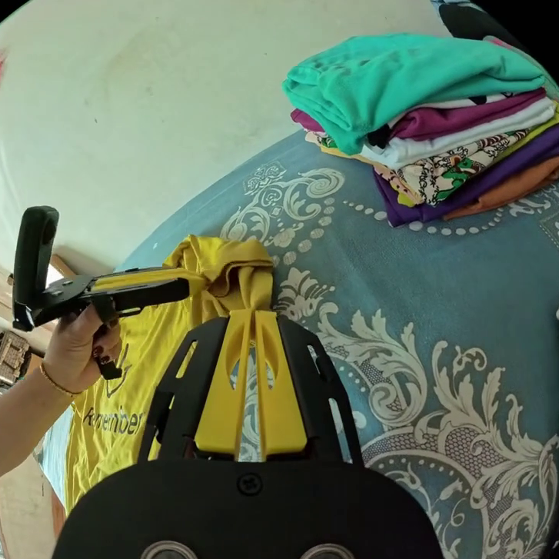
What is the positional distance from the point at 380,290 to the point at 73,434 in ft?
2.881

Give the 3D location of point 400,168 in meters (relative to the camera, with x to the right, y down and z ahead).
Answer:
(0.121, -0.112, 0.186)

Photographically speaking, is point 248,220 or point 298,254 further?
point 248,220

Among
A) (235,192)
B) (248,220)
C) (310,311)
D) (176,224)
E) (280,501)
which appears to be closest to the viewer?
(280,501)

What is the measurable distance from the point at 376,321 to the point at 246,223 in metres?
0.317

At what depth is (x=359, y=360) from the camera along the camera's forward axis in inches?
7.21

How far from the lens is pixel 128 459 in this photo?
0.722 ft

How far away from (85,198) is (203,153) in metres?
0.543

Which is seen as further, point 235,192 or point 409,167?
point 235,192

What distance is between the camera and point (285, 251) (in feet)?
1.056

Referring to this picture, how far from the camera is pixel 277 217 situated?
383 mm

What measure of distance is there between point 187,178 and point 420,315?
79.2 centimetres

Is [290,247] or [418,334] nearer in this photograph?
[418,334]

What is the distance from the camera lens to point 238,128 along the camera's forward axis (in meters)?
0.600

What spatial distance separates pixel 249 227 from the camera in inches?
16.21

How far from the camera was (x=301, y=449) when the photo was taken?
0.052 m

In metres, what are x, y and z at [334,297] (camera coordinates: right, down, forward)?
(0.061, 0.019, 0.238)

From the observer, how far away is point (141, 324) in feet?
1.443

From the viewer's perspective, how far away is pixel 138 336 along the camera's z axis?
41.8 cm

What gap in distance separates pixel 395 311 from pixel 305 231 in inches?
7.07

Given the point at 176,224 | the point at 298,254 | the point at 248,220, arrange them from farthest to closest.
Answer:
1. the point at 176,224
2. the point at 248,220
3. the point at 298,254

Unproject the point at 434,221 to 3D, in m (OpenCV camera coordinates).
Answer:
(0.188, -0.076, 0.227)

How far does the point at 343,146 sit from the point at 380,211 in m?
0.123
